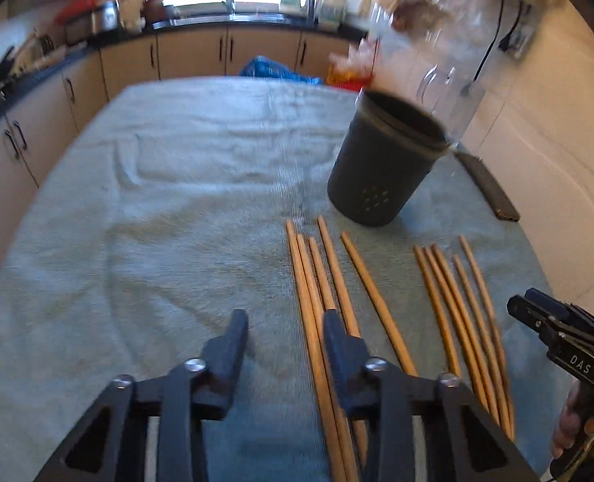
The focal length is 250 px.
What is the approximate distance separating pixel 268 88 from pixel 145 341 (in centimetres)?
42.3

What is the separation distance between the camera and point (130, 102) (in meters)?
0.309

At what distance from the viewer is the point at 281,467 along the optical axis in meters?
0.100

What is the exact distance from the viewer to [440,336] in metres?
0.169

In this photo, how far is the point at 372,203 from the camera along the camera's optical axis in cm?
20.2

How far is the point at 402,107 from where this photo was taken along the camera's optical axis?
19.0 centimetres

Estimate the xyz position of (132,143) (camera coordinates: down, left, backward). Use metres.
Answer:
(-0.121, 0.196, -0.240)

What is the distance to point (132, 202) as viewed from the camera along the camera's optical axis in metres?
0.189

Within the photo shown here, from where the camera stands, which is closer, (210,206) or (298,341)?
(298,341)

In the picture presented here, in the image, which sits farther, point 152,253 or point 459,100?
point 459,100

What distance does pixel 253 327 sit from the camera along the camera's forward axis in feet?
0.494

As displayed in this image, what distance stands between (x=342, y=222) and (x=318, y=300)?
81 millimetres

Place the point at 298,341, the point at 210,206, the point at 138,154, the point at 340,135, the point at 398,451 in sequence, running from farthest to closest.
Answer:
the point at 340,135 > the point at 138,154 > the point at 210,206 > the point at 298,341 > the point at 398,451

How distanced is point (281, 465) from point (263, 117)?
36.7 cm

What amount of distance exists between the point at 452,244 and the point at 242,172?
232mm

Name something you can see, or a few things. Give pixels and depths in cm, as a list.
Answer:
- dark perforated holder (386, 163): 17.0 cm

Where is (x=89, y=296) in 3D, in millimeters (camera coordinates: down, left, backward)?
(38, 148, -132)

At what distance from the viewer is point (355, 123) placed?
6.93 inches
